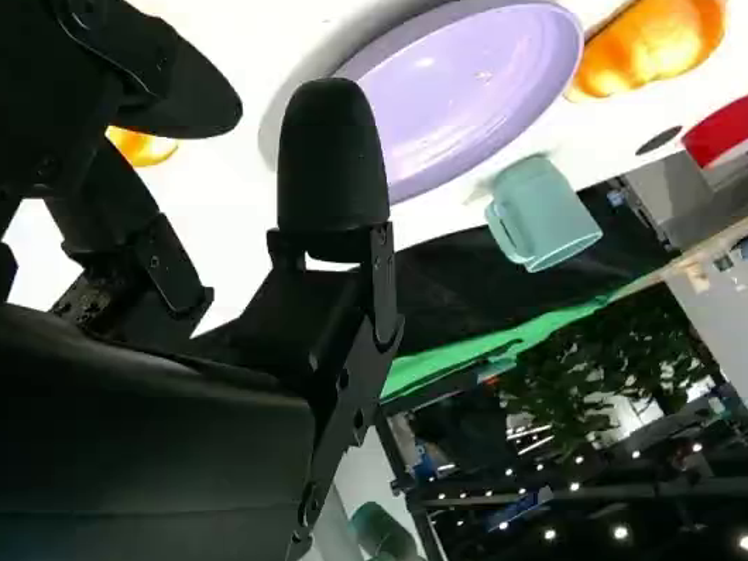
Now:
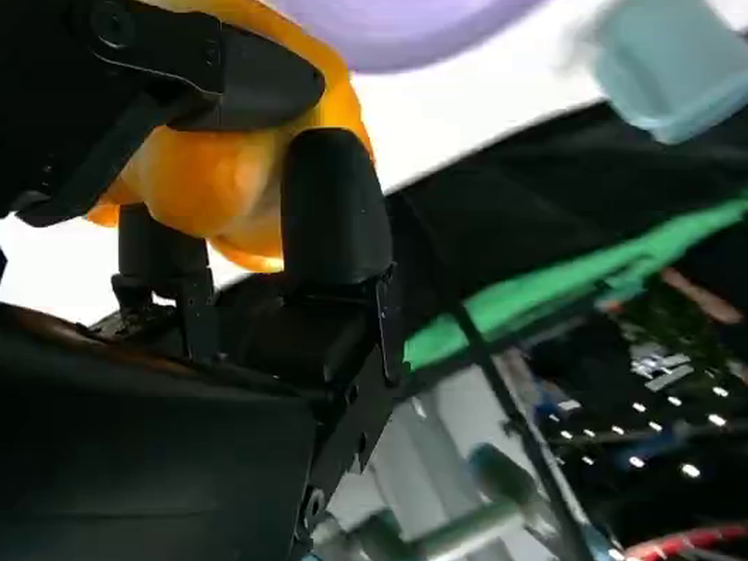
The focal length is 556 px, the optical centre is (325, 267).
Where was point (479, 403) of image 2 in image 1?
[370, 464]
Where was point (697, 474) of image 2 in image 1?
[553, 538]
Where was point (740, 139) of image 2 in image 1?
[594, 254]
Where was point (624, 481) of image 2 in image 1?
[491, 543]
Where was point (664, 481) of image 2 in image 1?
[525, 544]
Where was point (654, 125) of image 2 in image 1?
[523, 261]
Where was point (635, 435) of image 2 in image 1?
[501, 499]
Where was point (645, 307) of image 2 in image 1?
[519, 379]
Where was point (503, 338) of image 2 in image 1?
[394, 402]
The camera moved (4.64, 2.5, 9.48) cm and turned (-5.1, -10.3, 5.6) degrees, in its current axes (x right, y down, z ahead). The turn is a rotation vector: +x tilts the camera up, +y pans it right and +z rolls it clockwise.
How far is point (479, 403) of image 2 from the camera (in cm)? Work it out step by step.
Same point in image 1: (370, 464)
Lens distortion: small
Without the rotation = (370, 464) rotated by (5.1, 10.3, -5.6) degrees = (488, 405)
Disparity in x = 488 - 479 = 9 px, too small to triangulate
Depth ~ 187.4 cm
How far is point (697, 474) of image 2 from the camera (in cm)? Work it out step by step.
Same point in image 1: (553, 538)
Lens distortion: small
Without the rotation = (553, 538) rotated by (5.1, 10.3, -5.6) degrees = (694, 473)
Disparity in x = 694 - 697 = -3 px, too small to triangulate
Depth ~ 417.0 cm
